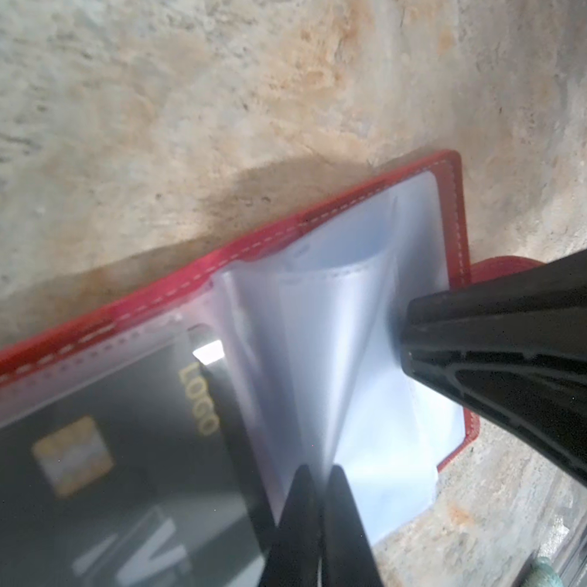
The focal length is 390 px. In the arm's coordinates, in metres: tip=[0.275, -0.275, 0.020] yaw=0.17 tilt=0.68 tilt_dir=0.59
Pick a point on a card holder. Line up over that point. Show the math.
Card holder: at (458, 212)
Going straight down, the gripper lands at: (290, 458)
Offset right in the picture ≈ 0.063 m
Offset up in the picture ≈ 0.056 m
Picture right, in the arm's axes = (cos(yaw), sin(yaw)) = (cos(0.17), sin(0.17)) = (0.986, 0.169)
Picture up, in the arm's axes = (-sin(yaw), cos(yaw)) = (-0.169, 0.986)
Move = offset right × picture right + offset up × picture up = 0.063 × (0.986, 0.169) + 0.056 × (-0.169, 0.986) = (0.053, 0.066) m
Target = tip + move = (0.275, -0.275) + (0.053, 0.066) = (0.328, -0.209) m
Distance to move = √(0.053² + 0.066²) = 0.085 m
Lined up before moving (within 0.02 m)? 0.085 ≥ 0.02, so no
